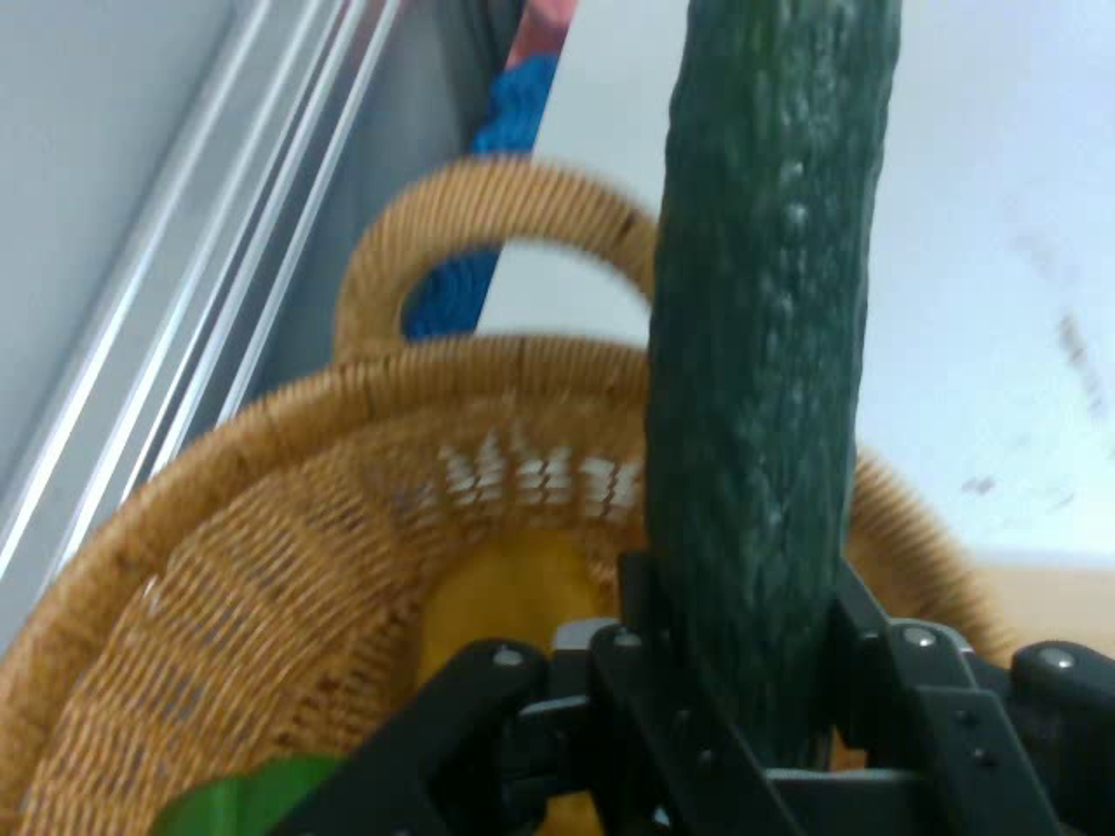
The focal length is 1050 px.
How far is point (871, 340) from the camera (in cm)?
37.5
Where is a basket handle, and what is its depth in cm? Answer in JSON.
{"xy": [478, 204], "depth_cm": 25.2}
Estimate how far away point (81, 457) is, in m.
0.451
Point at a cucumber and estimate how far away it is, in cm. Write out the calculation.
Position in the image: (784, 82)
Edges: (650, 363), (858, 385)
Size in pixels = √((858 - 650)² + (385 - 363)²) = 209 px
True size ≈ 2.9 cm
Distance from the camera = focal length · true size / size in pixels = 1050 · 2.9 / 209 = 14.6 cm
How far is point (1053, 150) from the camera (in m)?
0.400
